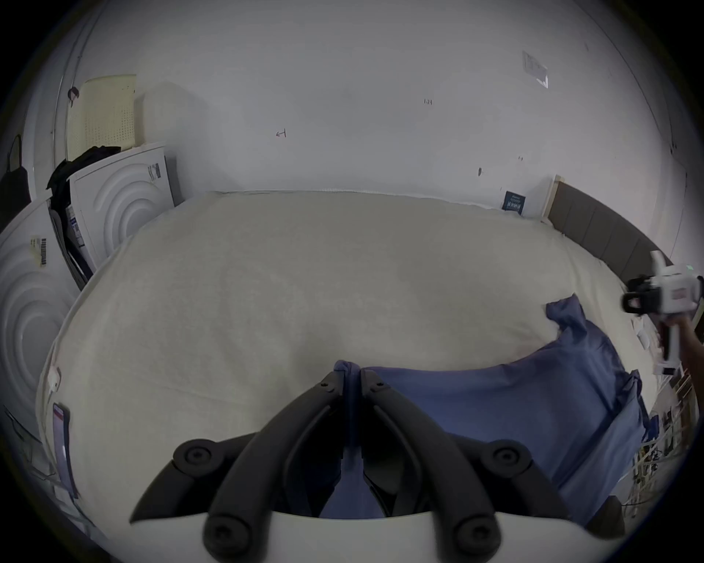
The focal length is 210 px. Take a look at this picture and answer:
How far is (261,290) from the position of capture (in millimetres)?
303

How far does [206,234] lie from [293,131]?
63.3 centimetres

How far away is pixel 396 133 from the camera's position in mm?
763

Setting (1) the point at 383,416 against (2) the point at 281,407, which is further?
(2) the point at 281,407

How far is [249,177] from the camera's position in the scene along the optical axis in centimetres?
85.6

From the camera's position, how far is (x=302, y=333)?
0.251m

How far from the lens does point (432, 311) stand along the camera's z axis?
0.964 ft

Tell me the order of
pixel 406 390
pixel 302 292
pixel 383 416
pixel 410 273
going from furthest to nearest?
pixel 410 273 → pixel 302 292 → pixel 406 390 → pixel 383 416

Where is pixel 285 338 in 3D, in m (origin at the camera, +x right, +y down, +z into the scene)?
(-0.083, 0.070, 0.242)

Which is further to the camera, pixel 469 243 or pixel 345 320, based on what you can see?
pixel 469 243

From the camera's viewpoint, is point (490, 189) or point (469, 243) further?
point (490, 189)

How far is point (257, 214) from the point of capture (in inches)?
21.71

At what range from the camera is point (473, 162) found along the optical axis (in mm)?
829

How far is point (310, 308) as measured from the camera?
28.4 cm

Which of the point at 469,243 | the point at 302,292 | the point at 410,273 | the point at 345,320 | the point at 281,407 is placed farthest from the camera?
the point at 469,243

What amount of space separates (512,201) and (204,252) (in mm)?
1459

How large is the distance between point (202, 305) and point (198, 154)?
1.002m

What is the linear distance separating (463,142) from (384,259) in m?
0.882

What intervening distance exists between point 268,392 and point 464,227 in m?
0.667

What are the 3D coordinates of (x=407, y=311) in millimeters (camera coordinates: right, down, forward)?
(80, 43, 292)

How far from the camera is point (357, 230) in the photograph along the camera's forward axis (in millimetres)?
490

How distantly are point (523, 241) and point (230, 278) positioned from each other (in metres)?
0.868

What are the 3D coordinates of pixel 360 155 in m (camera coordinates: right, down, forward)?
(0.036, -0.571, 0.828)
